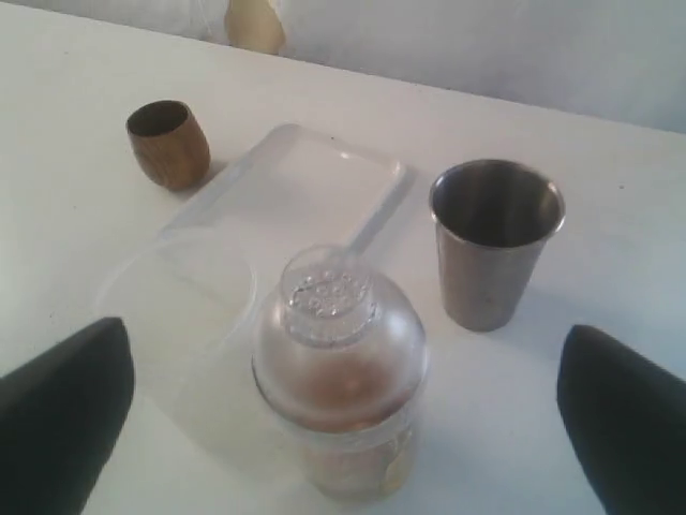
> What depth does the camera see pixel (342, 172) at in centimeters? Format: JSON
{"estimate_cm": 58.8}
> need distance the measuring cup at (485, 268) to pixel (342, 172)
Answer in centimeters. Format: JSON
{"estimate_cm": 27.0}
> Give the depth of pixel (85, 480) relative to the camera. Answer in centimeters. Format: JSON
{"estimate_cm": 10.2}
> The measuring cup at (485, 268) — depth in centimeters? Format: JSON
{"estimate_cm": 35.2}
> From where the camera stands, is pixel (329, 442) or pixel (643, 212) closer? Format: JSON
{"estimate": "pixel (329, 442)"}
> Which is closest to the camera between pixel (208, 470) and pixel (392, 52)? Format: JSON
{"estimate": "pixel (208, 470)"}
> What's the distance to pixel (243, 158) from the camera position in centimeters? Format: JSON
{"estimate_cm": 61.7}
